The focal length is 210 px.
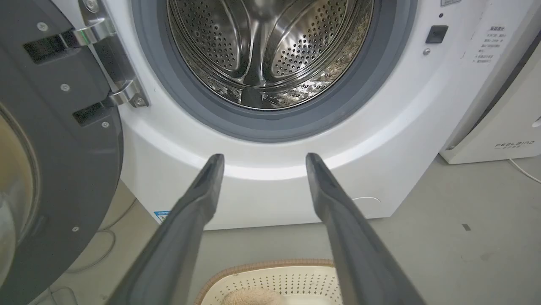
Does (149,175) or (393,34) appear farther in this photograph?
(149,175)

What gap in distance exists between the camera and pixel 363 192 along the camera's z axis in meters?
0.463

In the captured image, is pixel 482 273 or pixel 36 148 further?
pixel 482 273

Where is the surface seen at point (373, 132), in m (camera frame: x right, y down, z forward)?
(0.188, -0.026, 0.367)

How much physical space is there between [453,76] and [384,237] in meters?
0.436

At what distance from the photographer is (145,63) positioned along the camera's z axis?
0.271 m

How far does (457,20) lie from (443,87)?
87 mm

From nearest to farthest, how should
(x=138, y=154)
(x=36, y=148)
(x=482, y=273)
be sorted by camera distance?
(x=36, y=148), (x=138, y=154), (x=482, y=273)

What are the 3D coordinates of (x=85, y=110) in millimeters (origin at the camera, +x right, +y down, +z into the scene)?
(-212, -43, 235)

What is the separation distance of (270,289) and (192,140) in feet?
1.129

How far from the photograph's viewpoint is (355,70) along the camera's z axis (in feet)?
1.089

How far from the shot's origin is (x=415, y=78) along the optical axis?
300 mm

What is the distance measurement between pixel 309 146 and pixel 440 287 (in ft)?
1.509

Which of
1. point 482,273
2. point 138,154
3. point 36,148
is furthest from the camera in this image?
point 482,273

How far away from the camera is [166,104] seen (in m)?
0.312

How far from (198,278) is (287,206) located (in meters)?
0.274

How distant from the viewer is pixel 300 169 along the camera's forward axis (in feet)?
1.353

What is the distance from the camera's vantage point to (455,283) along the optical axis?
45.7cm

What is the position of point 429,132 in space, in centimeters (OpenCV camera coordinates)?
(27.5, -2.5, 34.6)

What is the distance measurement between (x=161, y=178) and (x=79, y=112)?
188mm

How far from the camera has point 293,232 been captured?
0.566m

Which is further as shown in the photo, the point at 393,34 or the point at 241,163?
the point at 241,163

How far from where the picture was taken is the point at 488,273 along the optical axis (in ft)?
1.524
